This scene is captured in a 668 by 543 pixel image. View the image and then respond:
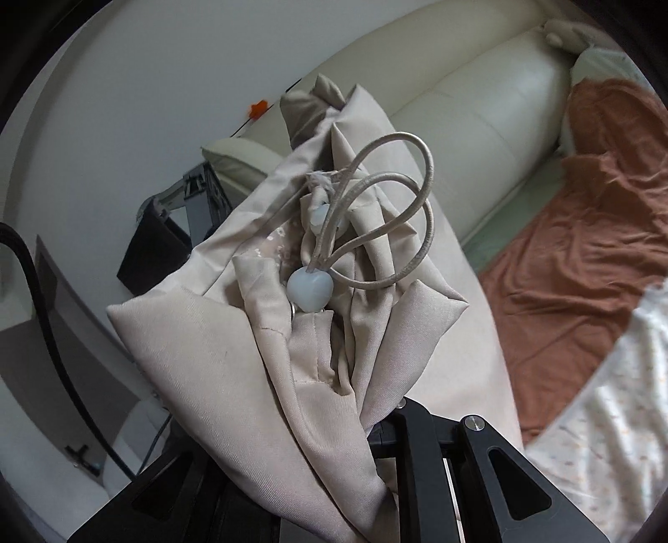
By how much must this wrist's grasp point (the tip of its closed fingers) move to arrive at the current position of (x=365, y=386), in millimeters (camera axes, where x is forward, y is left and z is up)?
(-57, -7, 7)

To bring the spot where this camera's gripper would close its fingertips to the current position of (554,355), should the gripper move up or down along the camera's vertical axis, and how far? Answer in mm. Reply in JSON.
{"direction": "down", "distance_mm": 63}

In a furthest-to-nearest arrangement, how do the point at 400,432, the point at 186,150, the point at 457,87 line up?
the point at 186,150 > the point at 457,87 > the point at 400,432

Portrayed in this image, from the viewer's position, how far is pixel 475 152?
0.59 metres

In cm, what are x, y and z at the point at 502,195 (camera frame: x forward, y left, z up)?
(64.6, -51.6, 29.0)

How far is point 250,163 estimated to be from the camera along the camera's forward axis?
54.0 centimetres

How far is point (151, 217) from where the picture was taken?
667 mm

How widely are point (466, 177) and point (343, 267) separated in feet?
2.34

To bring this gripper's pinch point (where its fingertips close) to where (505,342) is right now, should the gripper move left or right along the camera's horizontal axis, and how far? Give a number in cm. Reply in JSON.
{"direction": "right", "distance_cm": 29.0}

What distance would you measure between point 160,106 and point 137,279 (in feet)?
2.09

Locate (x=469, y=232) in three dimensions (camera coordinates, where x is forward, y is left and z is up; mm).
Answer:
(680, -395, 167)

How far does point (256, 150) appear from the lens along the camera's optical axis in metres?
0.56

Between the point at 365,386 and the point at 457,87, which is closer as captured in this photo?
the point at 365,386

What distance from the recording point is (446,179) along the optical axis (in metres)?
0.62

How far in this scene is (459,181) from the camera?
2.041 ft

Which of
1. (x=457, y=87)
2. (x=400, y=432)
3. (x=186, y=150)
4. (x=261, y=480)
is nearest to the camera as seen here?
(x=261, y=480)

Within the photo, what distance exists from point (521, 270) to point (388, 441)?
20.61 inches

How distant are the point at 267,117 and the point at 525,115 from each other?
0.86 meters

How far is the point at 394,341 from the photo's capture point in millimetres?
77

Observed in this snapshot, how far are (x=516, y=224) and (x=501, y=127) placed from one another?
1.125 ft

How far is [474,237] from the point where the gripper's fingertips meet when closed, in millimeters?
674

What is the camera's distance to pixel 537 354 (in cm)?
30.0

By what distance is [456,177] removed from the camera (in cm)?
61.8

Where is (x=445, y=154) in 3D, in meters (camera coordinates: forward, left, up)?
(0.599, -0.302, 0.369)

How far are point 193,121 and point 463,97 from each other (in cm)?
87.1

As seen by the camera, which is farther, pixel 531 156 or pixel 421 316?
pixel 531 156

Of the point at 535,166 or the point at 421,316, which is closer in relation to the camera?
the point at 421,316
